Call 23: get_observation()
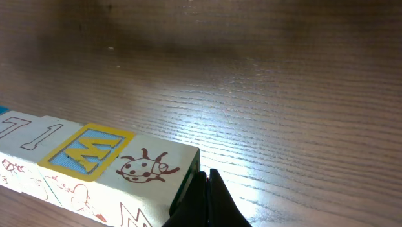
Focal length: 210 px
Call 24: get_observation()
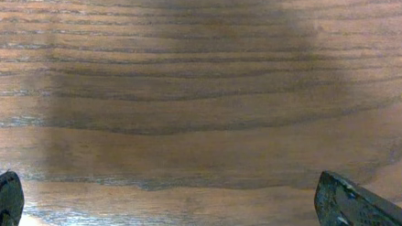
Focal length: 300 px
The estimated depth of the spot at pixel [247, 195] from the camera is 15.7 cm.
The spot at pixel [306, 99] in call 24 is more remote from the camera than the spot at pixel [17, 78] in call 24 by 3.9 cm.
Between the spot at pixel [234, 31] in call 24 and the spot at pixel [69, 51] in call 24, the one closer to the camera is the spot at pixel [69, 51] in call 24.
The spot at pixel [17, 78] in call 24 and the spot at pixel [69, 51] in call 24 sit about 2.8 cm from each other.
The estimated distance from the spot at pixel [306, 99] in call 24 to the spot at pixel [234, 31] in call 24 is 5.5 cm.
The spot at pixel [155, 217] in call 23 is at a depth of 8.3 cm.
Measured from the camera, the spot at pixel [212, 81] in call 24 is 15.8 cm away.
